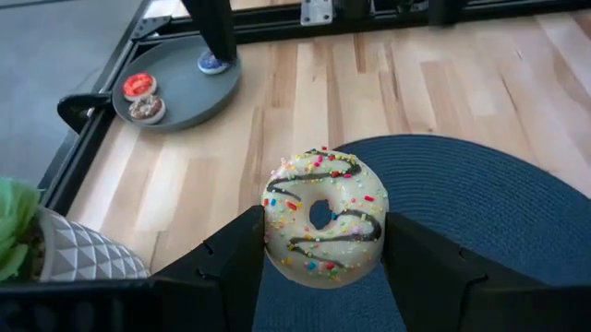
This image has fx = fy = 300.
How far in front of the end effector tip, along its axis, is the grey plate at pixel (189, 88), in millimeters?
363mm
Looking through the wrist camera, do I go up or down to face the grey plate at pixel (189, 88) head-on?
Up
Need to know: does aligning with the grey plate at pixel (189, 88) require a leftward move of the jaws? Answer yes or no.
Yes
